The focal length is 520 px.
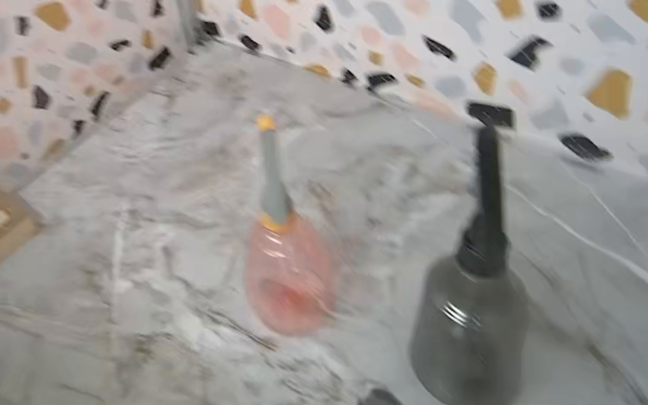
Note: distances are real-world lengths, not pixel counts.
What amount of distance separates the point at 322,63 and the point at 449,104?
197 mm

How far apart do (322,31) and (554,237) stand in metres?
0.39

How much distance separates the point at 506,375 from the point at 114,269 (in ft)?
1.30

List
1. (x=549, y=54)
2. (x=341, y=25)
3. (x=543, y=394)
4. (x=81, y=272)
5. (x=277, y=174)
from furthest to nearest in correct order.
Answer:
(x=341, y=25) > (x=549, y=54) > (x=81, y=272) > (x=543, y=394) > (x=277, y=174)

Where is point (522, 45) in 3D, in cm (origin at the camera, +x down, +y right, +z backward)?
(-17.1, 21.4, -65.7)

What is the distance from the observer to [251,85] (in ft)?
2.65

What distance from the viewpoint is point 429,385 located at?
1.653ft

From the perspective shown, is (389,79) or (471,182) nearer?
(471,182)

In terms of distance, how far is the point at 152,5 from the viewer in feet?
2.81

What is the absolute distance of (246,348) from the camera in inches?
20.87

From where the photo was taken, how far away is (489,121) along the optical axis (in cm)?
75.0

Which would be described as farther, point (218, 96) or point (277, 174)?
point (218, 96)

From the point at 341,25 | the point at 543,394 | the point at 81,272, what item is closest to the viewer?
the point at 543,394

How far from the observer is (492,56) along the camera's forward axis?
686mm

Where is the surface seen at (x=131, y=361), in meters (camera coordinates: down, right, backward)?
(0.152, -0.196, -0.518)

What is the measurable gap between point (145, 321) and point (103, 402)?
0.281ft

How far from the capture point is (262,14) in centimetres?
83.9

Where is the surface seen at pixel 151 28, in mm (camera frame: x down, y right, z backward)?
(-294, -308, -877)

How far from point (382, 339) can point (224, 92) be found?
1.425ft

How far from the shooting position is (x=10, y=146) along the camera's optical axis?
72.6 cm

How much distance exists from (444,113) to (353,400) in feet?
1.31

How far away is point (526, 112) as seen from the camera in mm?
714
